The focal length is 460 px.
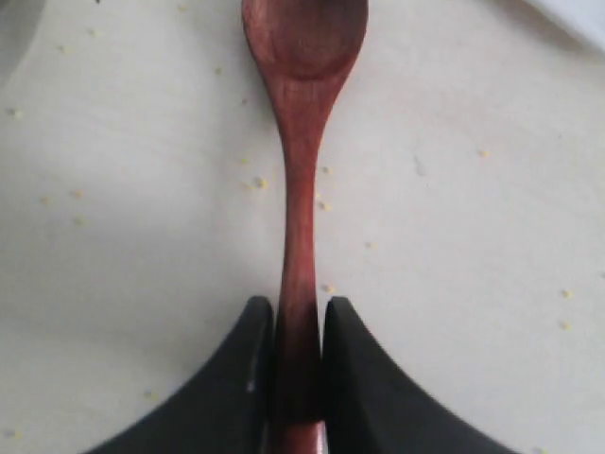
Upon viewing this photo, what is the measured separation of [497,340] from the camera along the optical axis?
0.140m

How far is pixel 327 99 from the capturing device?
126 mm

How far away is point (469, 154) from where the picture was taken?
0.153 meters

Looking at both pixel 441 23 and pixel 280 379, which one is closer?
pixel 280 379

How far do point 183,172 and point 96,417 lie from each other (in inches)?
2.71

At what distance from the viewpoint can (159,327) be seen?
12.7 cm

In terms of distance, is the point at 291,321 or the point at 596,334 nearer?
the point at 291,321

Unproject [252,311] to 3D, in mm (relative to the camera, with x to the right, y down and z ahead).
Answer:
(-11, 24, 105)

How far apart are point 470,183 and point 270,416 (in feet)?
0.314

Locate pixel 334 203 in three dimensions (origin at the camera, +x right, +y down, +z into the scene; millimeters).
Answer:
(10, -1, 143)

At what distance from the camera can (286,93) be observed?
125 millimetres

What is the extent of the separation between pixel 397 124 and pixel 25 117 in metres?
0.112

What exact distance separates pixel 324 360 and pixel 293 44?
0.276ft

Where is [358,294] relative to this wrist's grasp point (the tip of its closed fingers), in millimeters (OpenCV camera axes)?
(18, -6, 17)

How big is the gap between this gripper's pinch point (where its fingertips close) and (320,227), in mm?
33

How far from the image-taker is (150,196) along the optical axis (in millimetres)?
135

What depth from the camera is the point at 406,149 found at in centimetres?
15.0

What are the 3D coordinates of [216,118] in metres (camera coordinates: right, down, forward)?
(-0.026, -0.027, 0.144)

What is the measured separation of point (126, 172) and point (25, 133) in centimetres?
3.0

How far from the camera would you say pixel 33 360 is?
12.1 cm

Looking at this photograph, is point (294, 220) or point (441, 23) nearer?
point (294, 220)

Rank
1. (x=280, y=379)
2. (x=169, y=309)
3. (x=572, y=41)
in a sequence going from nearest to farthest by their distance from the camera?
(x=280, y=379) → (x=169, y=309) → (x=572, y=41)

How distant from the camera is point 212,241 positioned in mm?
135

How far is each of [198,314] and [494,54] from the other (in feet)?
0.433

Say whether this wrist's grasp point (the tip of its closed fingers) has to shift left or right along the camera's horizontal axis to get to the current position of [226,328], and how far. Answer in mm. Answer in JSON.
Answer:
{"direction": "left", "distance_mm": 20}

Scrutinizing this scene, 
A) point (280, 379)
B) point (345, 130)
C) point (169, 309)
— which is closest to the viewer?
point (280, 379)

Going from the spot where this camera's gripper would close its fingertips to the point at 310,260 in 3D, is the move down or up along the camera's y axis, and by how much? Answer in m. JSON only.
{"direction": "up", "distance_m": 0.020}
